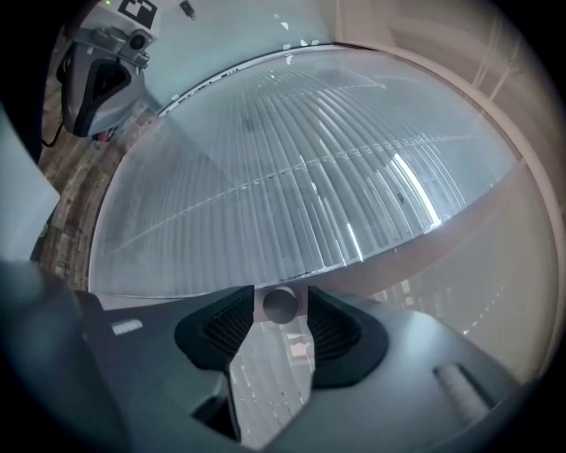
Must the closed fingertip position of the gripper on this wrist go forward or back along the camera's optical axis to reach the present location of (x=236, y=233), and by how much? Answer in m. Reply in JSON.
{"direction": "forward", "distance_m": 0.065}

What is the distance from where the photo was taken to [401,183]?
5.60 inches

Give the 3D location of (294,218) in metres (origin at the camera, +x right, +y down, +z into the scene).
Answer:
(0.016, -0.004, 0.159)

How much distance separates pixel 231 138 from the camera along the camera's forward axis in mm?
258

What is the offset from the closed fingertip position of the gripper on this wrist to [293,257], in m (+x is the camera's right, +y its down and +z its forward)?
(0.021, -0.014, 0.037)

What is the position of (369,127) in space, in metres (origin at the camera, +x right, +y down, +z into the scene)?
(0.159, -0.168, 0.185)

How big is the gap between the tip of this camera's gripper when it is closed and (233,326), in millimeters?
46

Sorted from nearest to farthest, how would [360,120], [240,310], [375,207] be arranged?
[240,310] < [375,207] < [360,120]

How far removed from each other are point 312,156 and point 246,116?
0.767ft

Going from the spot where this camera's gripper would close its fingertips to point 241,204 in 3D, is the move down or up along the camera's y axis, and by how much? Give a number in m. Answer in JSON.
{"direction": "up", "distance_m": 0.077}

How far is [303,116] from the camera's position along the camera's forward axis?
0.234 m

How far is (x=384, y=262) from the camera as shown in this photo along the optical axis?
0.325 ft

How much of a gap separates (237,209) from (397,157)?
0.848 feet

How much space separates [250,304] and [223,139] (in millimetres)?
324

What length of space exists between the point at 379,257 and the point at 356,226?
46mm

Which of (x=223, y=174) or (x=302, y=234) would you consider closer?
(x=302, y=234)

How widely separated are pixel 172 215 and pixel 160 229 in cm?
4.3

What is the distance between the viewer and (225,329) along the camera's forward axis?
0.198 ft

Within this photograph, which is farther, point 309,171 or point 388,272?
point 309,171

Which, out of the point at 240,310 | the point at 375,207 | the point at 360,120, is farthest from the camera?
the point at 360,120

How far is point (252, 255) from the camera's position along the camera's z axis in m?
0.154

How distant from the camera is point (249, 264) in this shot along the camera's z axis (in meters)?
0.151

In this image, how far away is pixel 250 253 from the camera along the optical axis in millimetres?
156

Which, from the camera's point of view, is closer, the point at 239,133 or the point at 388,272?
the point at 388,272

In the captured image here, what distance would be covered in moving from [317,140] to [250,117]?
0.637 ft

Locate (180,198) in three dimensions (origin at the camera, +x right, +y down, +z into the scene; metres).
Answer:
(-0.204, -0.047, 0.237)

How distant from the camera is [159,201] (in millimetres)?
262
